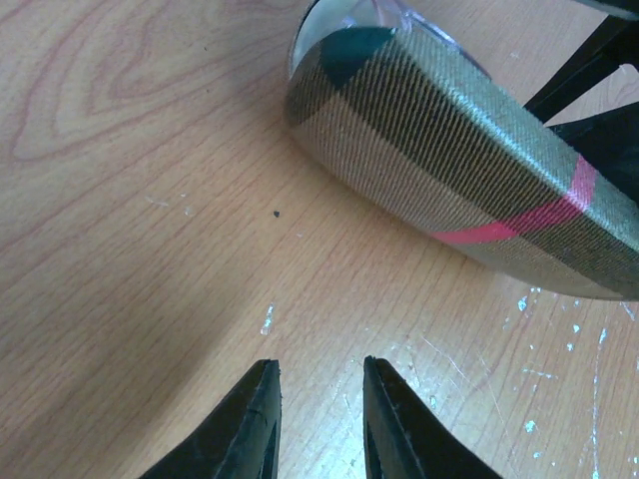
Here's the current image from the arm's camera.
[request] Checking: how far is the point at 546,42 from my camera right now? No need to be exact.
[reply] approx. 10 inches
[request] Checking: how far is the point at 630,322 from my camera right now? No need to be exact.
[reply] approx. 9 inches
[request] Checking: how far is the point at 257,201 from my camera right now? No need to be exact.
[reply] approx. 5 inches
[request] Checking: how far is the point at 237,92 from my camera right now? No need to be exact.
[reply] approx. 6 inches
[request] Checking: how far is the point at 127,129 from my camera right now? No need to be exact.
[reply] approx. 5 inches
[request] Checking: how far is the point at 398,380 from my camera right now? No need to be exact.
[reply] approx. 3 inches
